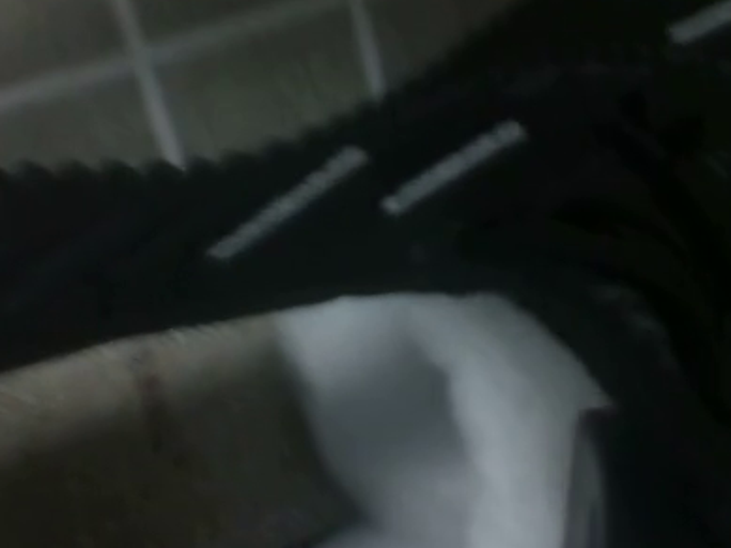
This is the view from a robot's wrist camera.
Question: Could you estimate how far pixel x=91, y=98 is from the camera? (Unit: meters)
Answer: about 0.176 meters

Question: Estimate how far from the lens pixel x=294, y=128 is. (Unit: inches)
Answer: about 7.5 inches

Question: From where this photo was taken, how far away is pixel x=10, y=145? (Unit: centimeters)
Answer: about 17.3 centimeters

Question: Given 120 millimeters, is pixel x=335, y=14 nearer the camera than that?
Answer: no

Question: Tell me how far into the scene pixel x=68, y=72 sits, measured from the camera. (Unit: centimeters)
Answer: about 17.4 centimeters

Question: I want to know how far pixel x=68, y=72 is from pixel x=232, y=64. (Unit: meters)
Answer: about 0.026 meters

